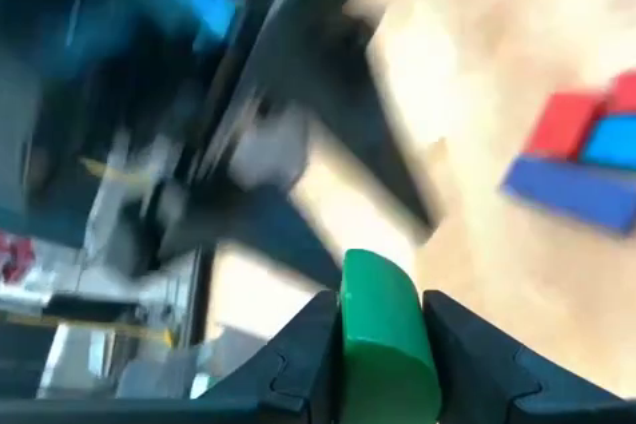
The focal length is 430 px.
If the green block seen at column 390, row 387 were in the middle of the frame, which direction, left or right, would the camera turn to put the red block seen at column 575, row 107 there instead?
Right
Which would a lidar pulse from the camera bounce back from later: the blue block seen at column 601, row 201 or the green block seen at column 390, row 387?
The blue block
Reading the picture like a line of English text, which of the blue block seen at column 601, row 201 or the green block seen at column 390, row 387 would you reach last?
The blue block
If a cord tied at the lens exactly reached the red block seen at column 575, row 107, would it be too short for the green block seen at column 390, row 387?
No
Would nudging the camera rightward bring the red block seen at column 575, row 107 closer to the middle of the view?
Yes
